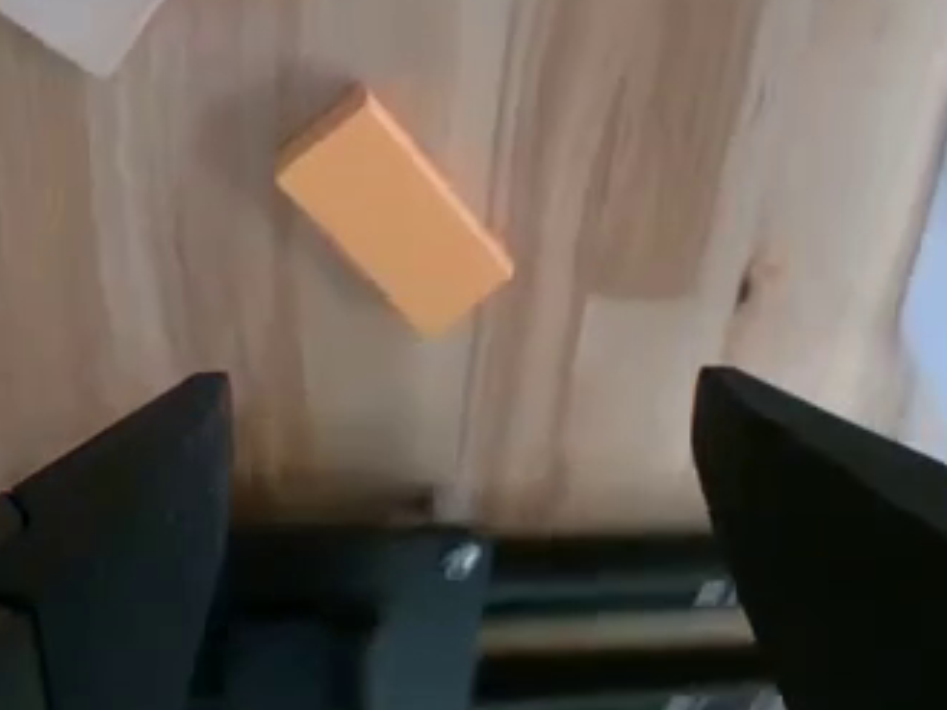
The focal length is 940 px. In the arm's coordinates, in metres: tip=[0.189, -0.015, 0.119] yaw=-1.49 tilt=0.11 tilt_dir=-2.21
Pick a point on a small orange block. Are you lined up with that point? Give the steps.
Small orange block: at (356, 174)
Where the gripper would land: (383, 96)
Error right in the image ≈ -0.008 m
Error up in the image ≈ -0.018 m
Image right, in the arm's axes = (cos(yaw), sin(yaw)) = (cos(-1.49), sin(-1.49)) = (0.081, -0.997)
Image up, in the arm's axes = (-sin(yaw), cos(yaw)) = (0.997, 0.081)
Move = error right · image right + error up · image up = -0.008 · (0.081, -0.997) + (-0.018) · (0.997, 0.081) = (-0.019, 0.007) m
New position = tip + move = (0.189, -0.015) + (-0.019, 0.007) = (0.170, -0.008) m
Length of the move = √((-0.019)² + 0.007²) = 0.02025 m
Lined up (within 0.02 m)? 0.02025 ≥ 0.02, so no
